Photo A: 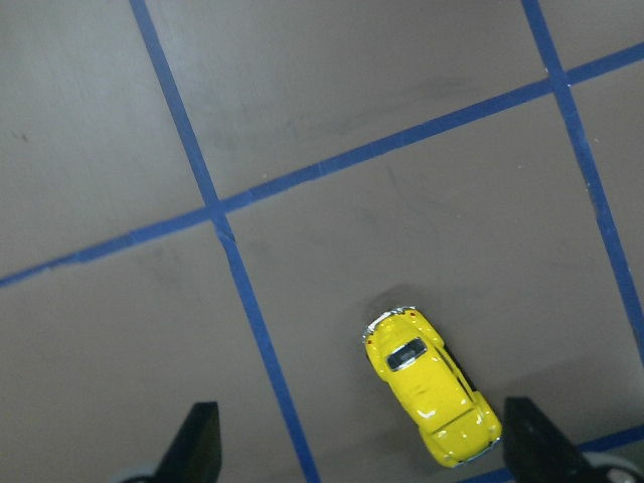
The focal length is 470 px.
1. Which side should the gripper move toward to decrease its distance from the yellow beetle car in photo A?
Right.
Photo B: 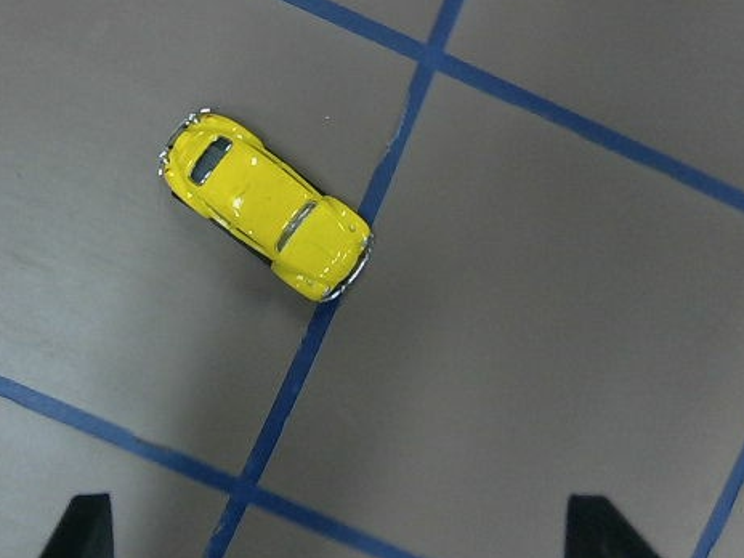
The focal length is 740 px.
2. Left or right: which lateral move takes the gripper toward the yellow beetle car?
Left.
